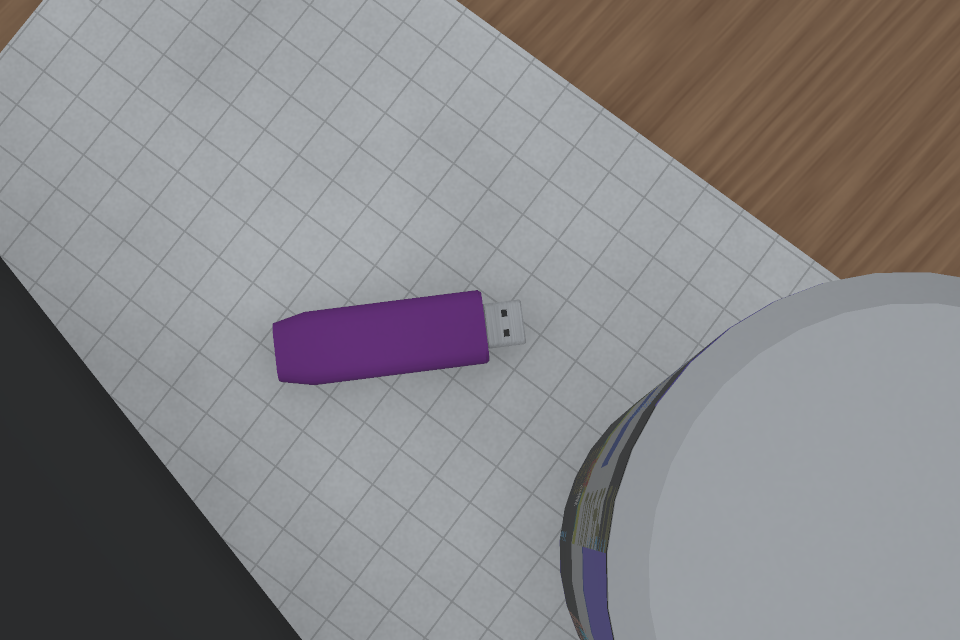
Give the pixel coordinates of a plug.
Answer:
(394, 337)

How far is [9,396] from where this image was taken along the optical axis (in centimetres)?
21.1

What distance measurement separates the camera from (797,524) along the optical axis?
163mm

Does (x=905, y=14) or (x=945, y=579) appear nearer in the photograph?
(x=945, y=579)

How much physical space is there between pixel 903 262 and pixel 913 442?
13.4 centimetres

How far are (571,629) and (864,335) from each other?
13.1 centimetres

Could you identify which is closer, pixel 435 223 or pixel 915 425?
pixel 915 425

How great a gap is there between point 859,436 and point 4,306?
5.95 inches

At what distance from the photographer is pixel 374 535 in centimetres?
28.4

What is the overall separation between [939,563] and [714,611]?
24 millimetres

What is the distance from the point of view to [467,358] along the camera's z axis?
281 mm

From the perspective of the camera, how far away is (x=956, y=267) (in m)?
0.292

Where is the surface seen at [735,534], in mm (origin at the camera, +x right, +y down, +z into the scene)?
(27, 22, 163)

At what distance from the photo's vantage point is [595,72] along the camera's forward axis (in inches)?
11.68

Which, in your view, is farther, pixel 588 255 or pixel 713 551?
pixel 588 255

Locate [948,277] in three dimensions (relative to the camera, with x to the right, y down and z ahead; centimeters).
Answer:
(5.1, -0.5, 17.0)

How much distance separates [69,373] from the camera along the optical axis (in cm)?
26.6

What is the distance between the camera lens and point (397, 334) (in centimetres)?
28.1
